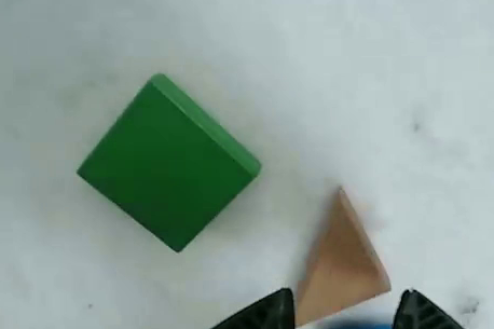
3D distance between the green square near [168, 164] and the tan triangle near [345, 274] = 6.0 centimetres
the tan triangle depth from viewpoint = 14.6 centimetres
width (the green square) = 3.4 centimetres
